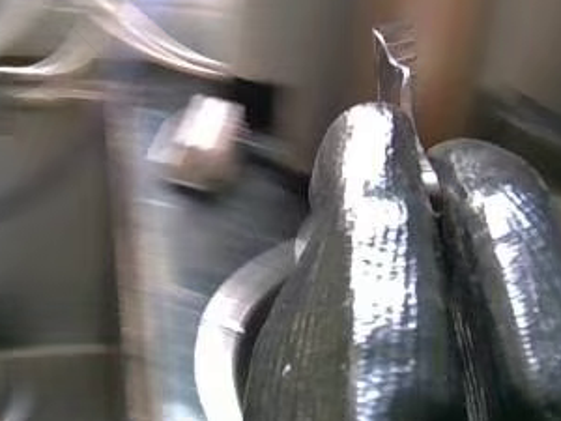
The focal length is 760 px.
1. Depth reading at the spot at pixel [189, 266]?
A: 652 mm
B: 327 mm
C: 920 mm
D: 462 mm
B: 327 mm
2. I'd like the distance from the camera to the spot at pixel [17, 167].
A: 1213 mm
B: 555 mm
B: 555 mm
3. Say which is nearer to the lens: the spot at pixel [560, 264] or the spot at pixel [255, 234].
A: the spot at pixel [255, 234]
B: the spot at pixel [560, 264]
B: the spot at pixel [560, 264]
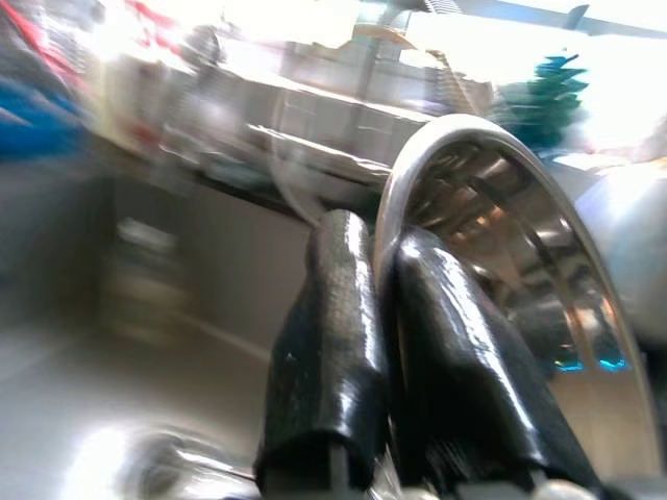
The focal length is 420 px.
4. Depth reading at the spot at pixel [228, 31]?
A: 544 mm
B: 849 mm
A: 544 mm
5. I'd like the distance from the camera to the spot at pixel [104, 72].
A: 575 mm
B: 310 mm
A: 575 mm
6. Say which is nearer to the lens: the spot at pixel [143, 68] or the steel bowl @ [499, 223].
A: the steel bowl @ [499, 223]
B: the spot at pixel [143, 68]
A: the steel bowl @ [499, 223]
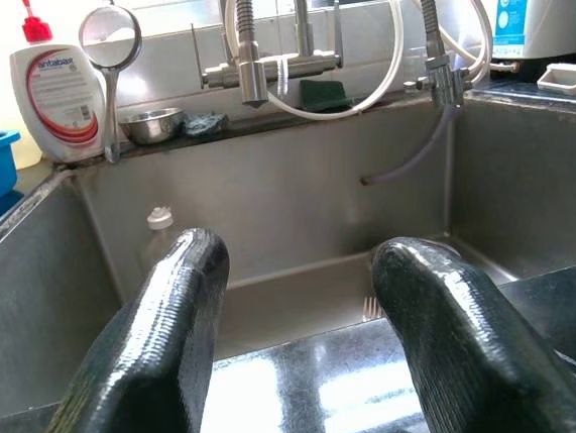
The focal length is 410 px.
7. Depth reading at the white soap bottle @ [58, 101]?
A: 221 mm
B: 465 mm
B: 465 mm
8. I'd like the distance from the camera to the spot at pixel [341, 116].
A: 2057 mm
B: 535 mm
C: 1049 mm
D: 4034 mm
B: 535 mm
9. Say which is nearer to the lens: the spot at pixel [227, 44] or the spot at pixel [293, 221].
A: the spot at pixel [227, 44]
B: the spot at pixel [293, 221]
A: the spot at pixel [227, 44]
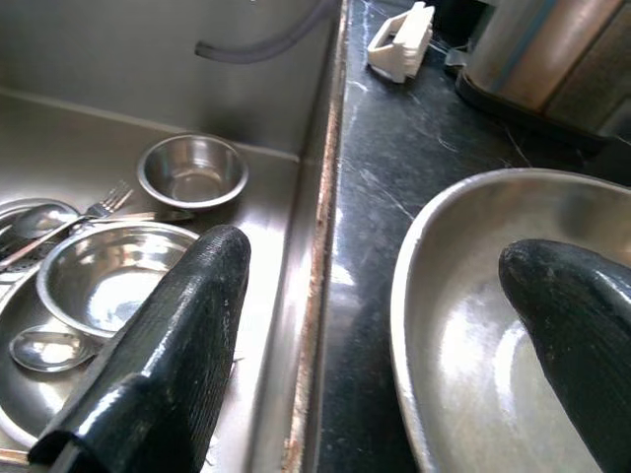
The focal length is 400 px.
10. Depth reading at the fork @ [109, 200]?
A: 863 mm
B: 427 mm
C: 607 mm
B: 427 mm
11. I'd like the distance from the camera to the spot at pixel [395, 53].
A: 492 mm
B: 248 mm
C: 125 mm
B: 248 mm
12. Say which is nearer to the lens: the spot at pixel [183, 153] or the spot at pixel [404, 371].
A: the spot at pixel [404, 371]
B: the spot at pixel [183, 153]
A: the spot at pixel [404, 371]
